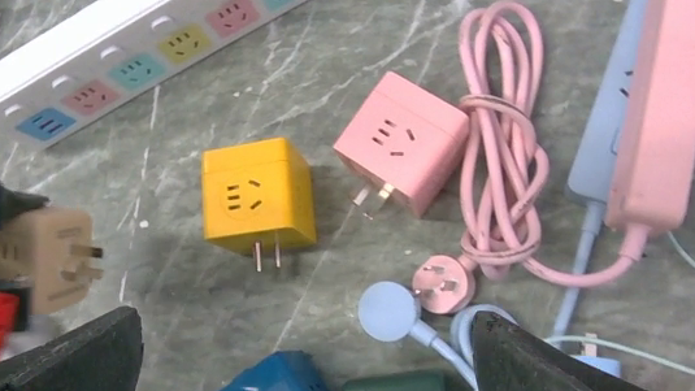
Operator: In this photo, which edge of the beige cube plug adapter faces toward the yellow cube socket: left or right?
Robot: right
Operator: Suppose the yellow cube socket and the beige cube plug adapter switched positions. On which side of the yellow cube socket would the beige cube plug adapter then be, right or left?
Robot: right
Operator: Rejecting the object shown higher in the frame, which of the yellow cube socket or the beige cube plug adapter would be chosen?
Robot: the beige cube plug adapter
